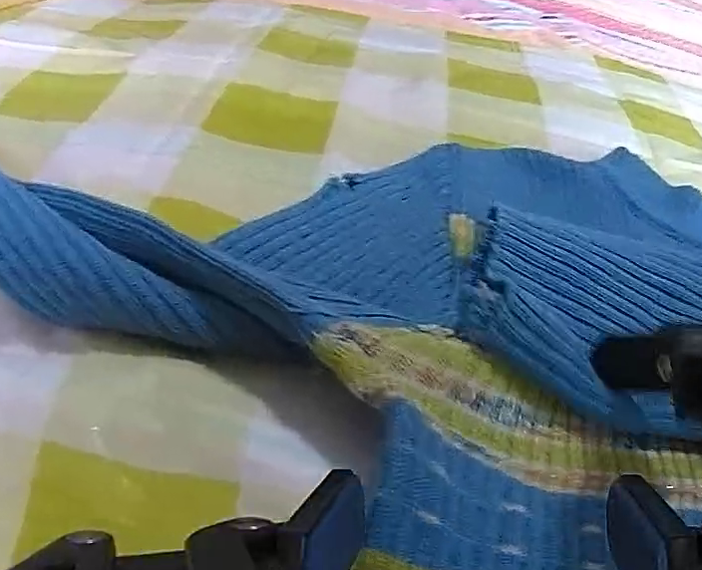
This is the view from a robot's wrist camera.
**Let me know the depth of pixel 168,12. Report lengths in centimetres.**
About 46.9 cm.

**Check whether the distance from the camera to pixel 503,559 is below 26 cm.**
Yes

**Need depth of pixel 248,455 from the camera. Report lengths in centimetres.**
Estimated at 19.8 cm.

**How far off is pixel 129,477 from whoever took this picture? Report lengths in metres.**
It's about 0.188 m away.

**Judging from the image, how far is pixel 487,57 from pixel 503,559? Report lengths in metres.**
~0.381 m

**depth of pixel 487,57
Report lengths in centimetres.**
The camera is 48.1 cm from pixel 487,57.

